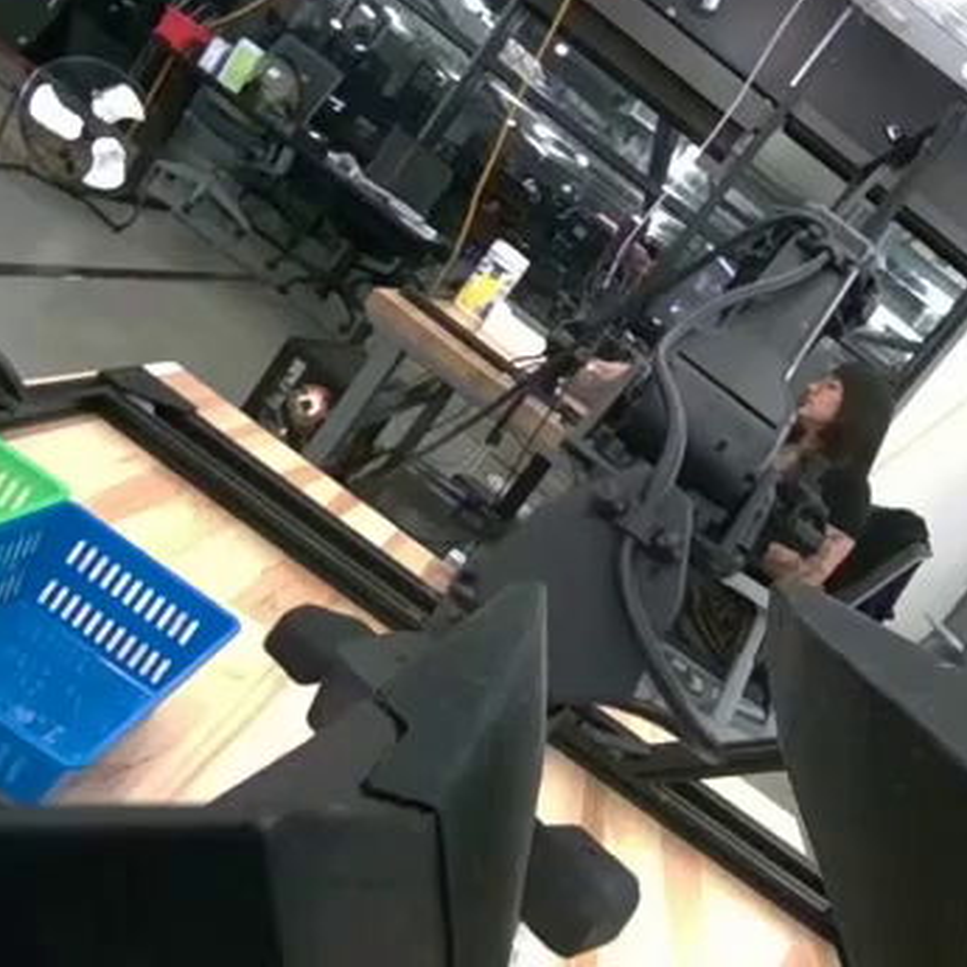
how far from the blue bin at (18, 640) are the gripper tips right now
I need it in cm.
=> roughly 44.2 centimetres
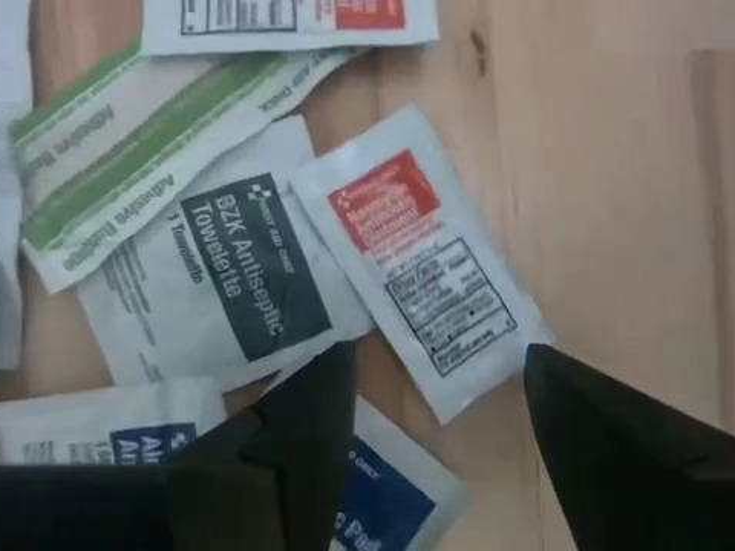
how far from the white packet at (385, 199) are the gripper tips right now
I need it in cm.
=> roughly 3.8 centimetres
